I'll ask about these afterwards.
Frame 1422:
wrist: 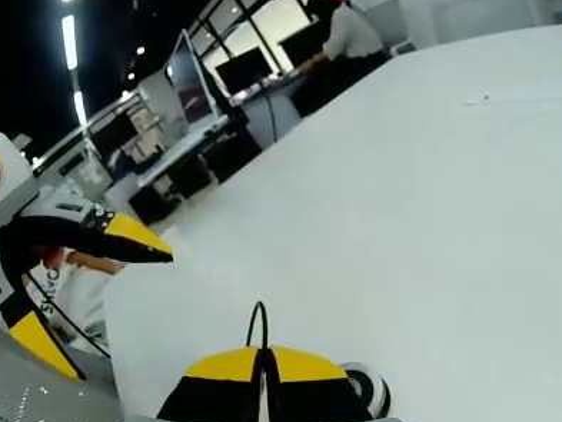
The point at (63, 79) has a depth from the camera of 2.95 m.
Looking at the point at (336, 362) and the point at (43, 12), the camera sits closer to the point at (336, 362).
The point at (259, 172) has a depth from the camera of 0.59 m.
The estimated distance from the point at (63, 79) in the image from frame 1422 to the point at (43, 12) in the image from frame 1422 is 1.47 m.
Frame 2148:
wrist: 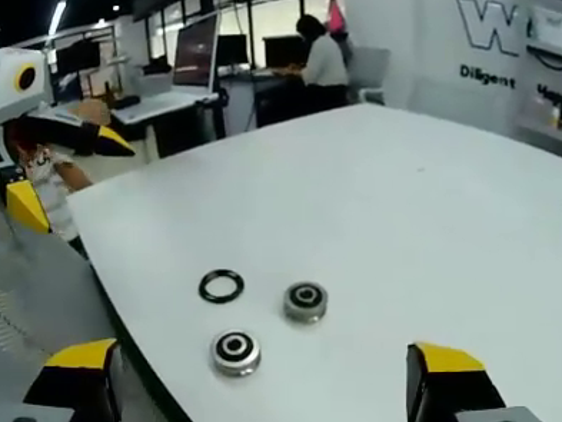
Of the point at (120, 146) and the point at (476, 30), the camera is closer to the point at (120, 146).
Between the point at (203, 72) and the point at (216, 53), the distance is 0.07 m.
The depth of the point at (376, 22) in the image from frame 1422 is 1.97 m.
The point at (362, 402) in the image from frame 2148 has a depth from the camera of 0.20 m.
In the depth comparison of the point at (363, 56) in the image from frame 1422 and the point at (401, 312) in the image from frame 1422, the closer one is the point at (401, 312) in the image from frame 1422.
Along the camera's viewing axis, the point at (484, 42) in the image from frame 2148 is 1.78 m out.
